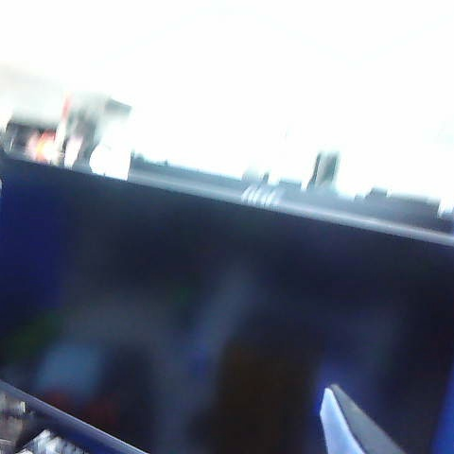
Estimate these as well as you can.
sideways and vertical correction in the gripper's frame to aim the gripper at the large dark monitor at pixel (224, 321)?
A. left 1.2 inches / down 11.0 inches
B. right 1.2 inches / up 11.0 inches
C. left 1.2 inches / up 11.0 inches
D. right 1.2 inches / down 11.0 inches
D
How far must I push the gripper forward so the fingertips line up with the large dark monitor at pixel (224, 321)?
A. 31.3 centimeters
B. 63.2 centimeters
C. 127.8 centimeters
A
